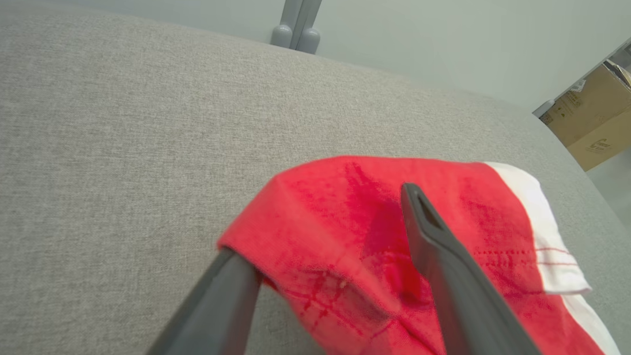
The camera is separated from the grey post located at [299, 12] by 52.6 centimeters.
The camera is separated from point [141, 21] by 24.3 centimeters.
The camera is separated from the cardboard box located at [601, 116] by 81.6 centimeters.
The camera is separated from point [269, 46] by 28.2 centimeters.
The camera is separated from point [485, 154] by 29.9 centimeters.
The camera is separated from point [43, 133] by 15.4 centimeters.
